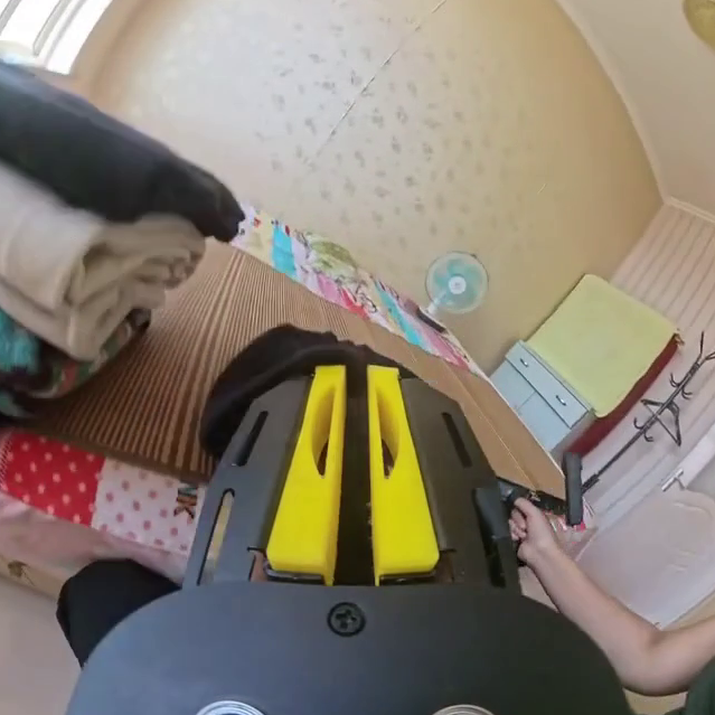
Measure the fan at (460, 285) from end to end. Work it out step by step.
True size ≈ 37.7 cm
Edge pixels: (426, 284), (487, 286)
Apparent size = √((487 − 426)² + (286 − 284)²) = 61 px
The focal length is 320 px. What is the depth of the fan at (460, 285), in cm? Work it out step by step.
Depth = focal length × true size ÷ apparent size = 320 × 37.7 ÷ 61 = 197.8 cm
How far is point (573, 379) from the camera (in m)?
2.227
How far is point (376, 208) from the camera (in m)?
1.768
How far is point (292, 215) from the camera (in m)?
1.669
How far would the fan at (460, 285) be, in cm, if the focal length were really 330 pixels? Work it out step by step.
Depth = focal length × true size ÷ apparent size = 330 × 37.7 ÷ 61 = 204.0 cm
